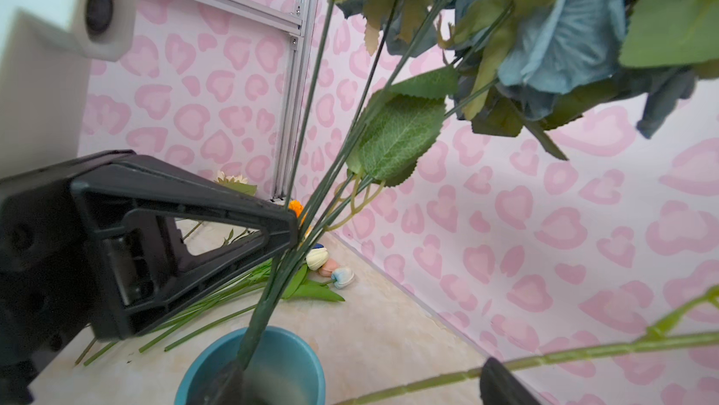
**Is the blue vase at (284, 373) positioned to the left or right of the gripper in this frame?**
left

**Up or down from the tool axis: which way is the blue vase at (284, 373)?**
down

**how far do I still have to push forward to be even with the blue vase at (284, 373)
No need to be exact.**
6 centimeters

